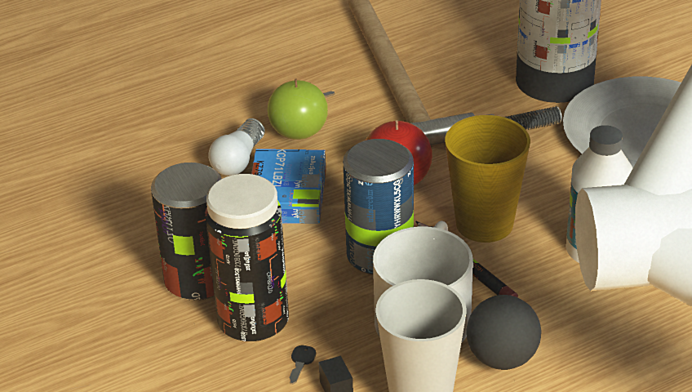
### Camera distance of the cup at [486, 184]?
4.7 ft

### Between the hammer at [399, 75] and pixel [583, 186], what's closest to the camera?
pixel [583, 186]

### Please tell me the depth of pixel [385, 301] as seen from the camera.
4.2 ft

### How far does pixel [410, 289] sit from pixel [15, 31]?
2.5 ft

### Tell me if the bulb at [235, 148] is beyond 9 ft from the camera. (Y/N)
N

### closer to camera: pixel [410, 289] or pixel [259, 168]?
pixel [410, 289]

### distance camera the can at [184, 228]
4.6 ft

